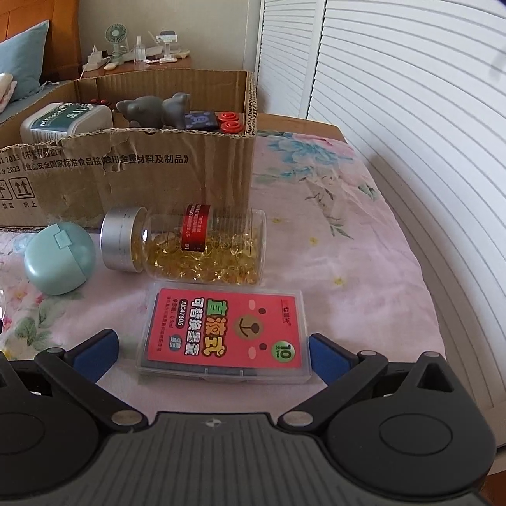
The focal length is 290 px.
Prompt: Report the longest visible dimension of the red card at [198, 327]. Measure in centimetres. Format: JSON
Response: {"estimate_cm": 7.8}

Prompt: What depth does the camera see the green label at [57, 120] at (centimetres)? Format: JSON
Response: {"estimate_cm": 22.1}

